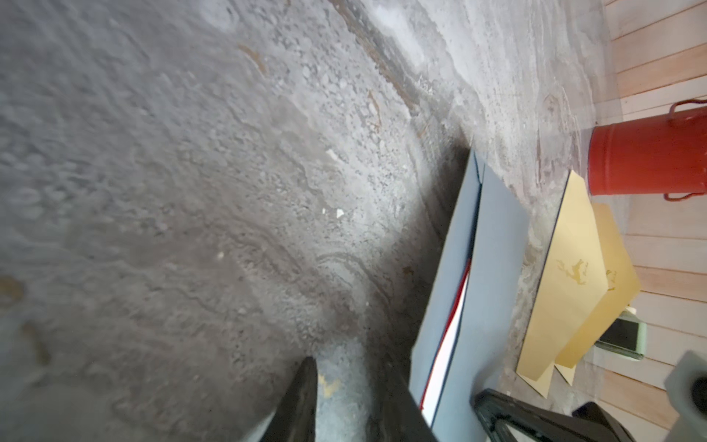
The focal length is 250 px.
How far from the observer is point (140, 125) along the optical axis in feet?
0.207

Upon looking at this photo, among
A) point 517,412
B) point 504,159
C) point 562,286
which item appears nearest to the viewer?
point 517,412

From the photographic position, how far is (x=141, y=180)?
64mm

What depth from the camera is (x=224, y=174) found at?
0.075 m

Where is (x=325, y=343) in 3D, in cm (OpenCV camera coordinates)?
(-0.9, 4.5, 10.0)

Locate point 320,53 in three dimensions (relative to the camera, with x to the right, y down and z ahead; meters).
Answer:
(-0.010, -0.059, 0.091)

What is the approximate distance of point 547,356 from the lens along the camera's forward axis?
0.224 metres

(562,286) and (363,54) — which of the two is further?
(562,286)

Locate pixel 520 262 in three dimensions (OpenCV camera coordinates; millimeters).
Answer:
(145, 28, 207)

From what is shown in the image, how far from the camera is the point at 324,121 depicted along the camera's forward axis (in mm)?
94

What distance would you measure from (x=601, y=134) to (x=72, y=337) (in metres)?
0.494

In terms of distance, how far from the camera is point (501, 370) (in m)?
0.204

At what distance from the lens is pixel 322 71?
92 mm

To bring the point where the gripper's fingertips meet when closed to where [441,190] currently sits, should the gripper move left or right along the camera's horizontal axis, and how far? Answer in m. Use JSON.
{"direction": "right", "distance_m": 0.053}

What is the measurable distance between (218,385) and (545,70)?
1.023 feet

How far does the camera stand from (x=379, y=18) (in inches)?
4.19

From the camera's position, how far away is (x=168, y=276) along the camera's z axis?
2.69 inches

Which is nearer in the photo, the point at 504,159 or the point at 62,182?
the point at 62,182

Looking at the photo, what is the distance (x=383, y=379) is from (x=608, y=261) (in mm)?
357

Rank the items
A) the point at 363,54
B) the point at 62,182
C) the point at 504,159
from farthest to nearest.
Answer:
the point at 504,159 → the point at 363,54 → the point at 62,182

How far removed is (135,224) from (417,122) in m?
0.119

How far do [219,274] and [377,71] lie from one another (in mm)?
98

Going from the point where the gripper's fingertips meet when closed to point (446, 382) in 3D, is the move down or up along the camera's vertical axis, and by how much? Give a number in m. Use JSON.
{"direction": "down", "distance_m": 0.036}

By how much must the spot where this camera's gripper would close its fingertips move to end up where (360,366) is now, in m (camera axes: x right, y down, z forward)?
(0.006, 0.009, 0.017)

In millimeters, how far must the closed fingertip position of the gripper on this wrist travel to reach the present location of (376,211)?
60

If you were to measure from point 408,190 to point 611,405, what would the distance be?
783 millimetres

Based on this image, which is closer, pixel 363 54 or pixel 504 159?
pixel 363 54
